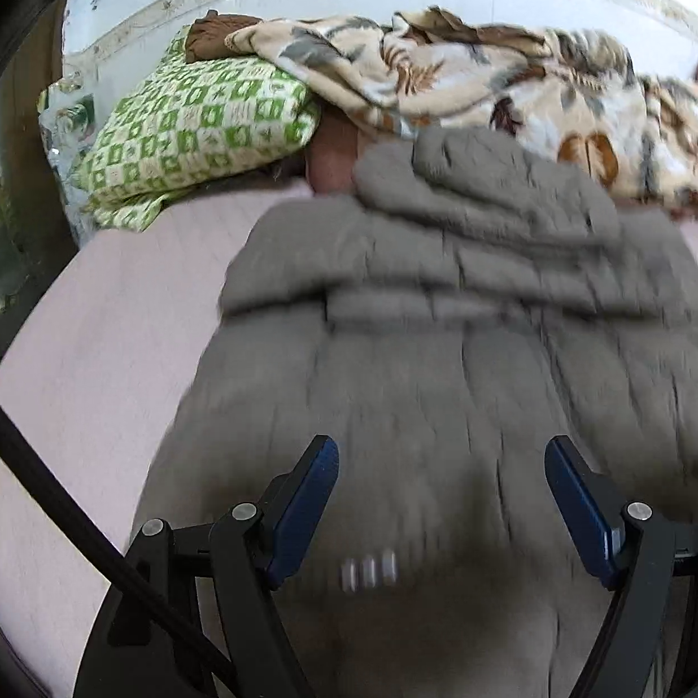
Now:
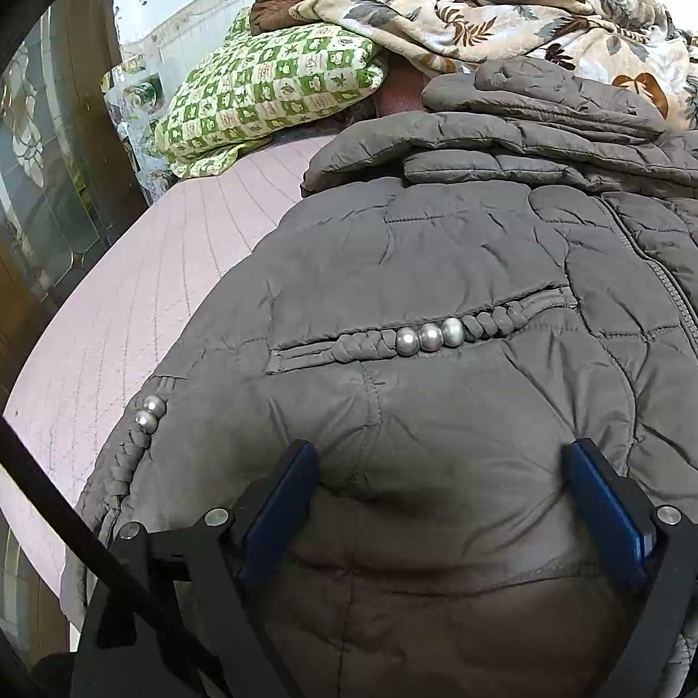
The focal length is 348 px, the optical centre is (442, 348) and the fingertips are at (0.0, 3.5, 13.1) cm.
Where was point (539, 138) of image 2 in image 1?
[478, 277]
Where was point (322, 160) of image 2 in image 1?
[237, 283]
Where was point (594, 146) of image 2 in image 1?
[539, 279]
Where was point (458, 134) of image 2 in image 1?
[387, 270]
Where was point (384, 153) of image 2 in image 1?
[304, 290]
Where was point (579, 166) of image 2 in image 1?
[520, 304]
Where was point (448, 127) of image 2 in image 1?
[376, 260]
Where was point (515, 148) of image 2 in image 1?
[451, 289]
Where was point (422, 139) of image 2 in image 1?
[347, 276]
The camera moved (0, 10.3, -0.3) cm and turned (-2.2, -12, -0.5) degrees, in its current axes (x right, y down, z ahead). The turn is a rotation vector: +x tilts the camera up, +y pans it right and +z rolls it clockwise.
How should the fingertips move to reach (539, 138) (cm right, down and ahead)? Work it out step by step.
Match in image 1: (478, 277)
Lens distortion: too large to triangulate
Depth ≈ 22.0 cm
Right of the camera ≈ 7.2 cm
Down from the camera ≈ -15.7 cm
From the fingertips = (right, down, depth) - fingertips = (7.2, -15.7, 22.0) - (0.0, 3.5, 13.1) = (7.2, -19.2, 8.9) cm
Between the fingers? no
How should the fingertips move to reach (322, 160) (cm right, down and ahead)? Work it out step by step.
Match in image 1: (237, 283)
Lens distortion: too large to triangulate
Depth ≈ 25.8 cm
Right of the camera ≈ -10.5 cm
Down from the camera ≈ -16.4 cm
From the fingertips = (right, down, depth) - fingertips = (-10.5, -16.4, 25.8) - (0.0, 3.5, 13.1) = (-10.5, -19.9, 12.7) cm
Between the fingers? no
